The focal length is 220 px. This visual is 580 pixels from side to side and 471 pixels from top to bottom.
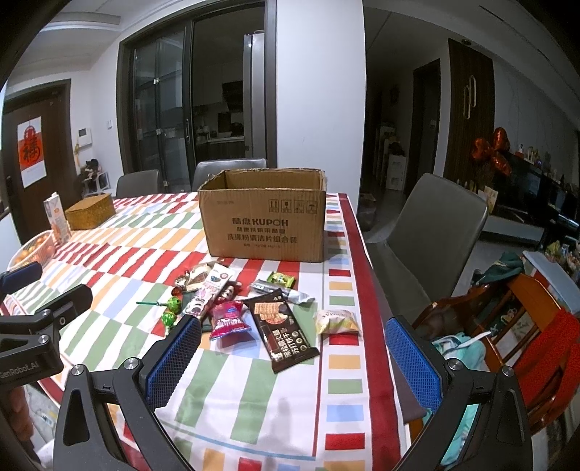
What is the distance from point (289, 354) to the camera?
0.817 feet

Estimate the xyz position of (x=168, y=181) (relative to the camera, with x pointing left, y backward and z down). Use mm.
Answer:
(1166, -1785, -639)

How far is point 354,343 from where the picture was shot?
27.5 centimetres

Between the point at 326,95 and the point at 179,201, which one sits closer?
the point at 179,201

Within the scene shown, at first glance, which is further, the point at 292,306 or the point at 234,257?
the point at 234,257

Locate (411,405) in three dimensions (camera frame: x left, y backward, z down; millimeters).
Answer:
(-138, -187, 182)

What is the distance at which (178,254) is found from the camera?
46.0 cm

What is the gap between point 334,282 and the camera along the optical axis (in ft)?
1.26

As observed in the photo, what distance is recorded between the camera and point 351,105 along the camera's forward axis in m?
1.21

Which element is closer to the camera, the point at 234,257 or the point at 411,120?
the point at 234,257

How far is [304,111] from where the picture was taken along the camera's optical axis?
127.3 centimetres

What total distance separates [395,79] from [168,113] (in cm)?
362.4

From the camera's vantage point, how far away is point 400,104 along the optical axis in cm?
287.6

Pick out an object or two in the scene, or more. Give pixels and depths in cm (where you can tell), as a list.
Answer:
- dark brown cracker pack (283,328): 28.0 cm
- pale small bag (335,321): 27.9 cm
- open cardboard box (265,225): 39.3 cm
- red-pink pouch (228,319): 27.7 cm
- wooden chair (528,293)

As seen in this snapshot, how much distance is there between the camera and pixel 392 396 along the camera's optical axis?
0.20 meters

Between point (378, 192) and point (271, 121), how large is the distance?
238.7cm

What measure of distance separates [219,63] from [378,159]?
3.28 meters

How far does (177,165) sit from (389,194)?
2961 millimetres
